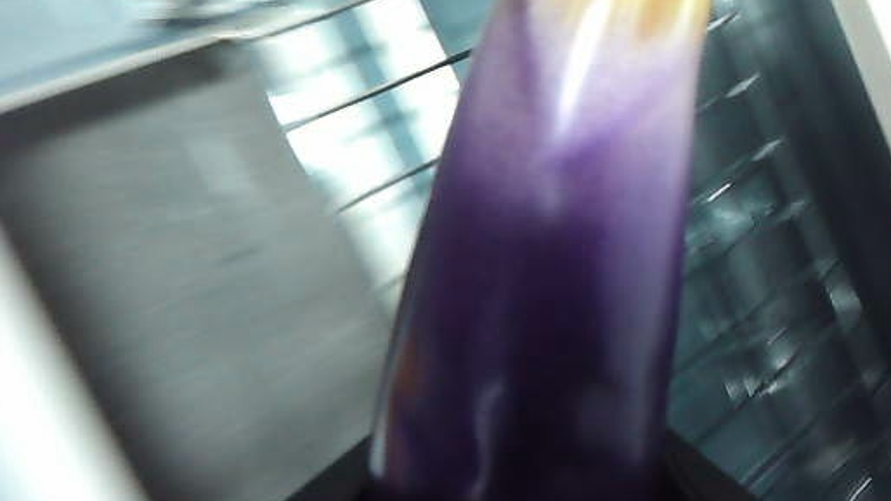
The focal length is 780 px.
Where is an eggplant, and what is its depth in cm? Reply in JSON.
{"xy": [520, 432], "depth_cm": 8.4}
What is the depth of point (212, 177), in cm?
25.9
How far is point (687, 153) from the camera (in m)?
0.093
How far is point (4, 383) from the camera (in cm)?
22.4
